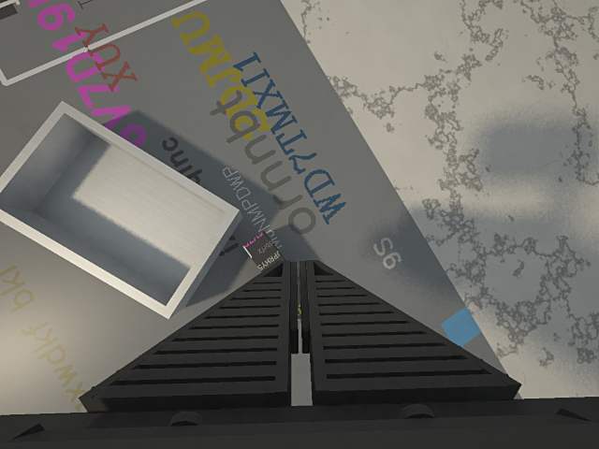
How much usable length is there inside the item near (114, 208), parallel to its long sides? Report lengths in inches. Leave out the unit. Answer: 3.8
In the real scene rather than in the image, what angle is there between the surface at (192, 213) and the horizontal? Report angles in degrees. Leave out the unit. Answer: 0
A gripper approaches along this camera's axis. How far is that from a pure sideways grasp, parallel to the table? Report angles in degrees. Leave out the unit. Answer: 81
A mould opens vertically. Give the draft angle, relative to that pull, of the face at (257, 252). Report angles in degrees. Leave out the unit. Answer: 90
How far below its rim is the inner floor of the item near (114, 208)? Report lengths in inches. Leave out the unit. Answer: 1.1
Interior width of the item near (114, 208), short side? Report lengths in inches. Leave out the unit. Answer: 2.2
